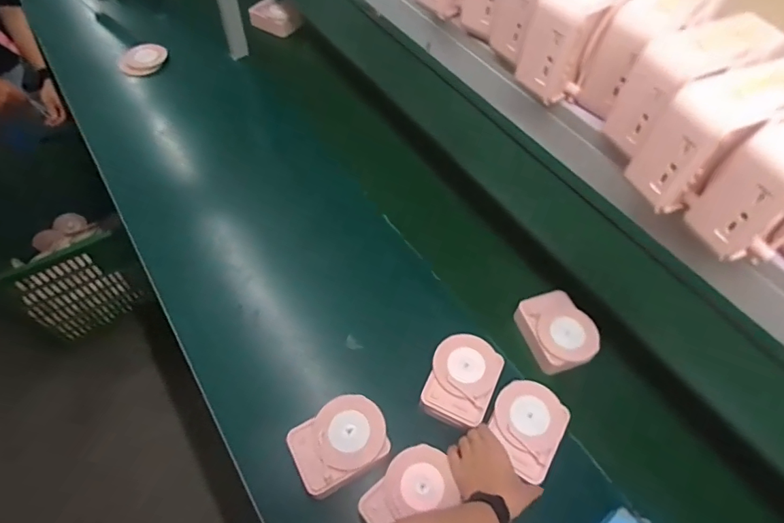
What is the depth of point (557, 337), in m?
0.780
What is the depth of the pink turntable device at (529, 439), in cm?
67.9
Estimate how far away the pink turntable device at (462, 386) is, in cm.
72.3
